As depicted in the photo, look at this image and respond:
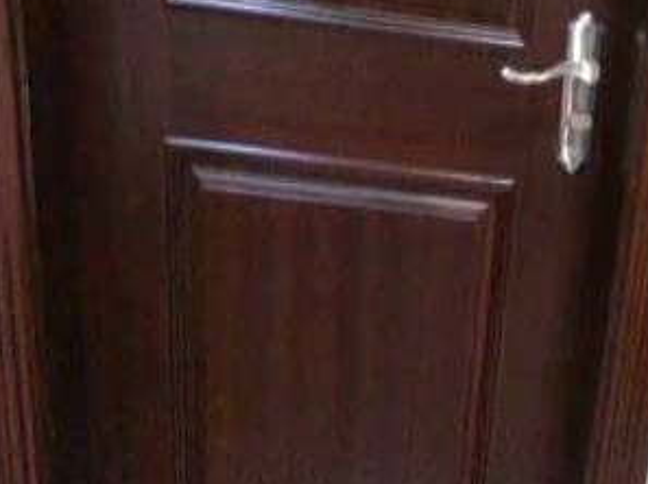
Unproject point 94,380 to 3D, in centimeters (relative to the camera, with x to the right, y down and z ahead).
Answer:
(-29.1, 13.6, 98.1)

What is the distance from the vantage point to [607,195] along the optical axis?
0.791 m

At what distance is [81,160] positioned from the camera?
914 millimetres

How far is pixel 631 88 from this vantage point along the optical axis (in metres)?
0.750

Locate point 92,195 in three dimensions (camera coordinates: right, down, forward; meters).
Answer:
(-0.273, -0.041, 0.922)

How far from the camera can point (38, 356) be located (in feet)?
2.854

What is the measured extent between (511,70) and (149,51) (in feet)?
1.371

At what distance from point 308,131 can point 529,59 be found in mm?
266

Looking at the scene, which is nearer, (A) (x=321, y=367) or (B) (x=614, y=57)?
(B) (x=614, y=57)

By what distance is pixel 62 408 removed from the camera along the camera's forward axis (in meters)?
0.933

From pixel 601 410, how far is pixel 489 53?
1.110 feet

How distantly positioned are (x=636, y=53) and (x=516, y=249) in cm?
22.2

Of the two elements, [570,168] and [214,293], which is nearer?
[570,168]

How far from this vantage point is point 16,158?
810mm

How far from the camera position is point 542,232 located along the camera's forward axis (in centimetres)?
83.9

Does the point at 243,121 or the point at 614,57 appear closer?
the point at 614,57

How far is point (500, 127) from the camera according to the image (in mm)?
823

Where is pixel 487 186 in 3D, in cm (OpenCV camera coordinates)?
(19.8, -5.1, 83.9)

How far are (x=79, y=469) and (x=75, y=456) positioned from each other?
2.3 centimetres

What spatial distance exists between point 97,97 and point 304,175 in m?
0.248

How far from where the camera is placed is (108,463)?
100.8 centimetres
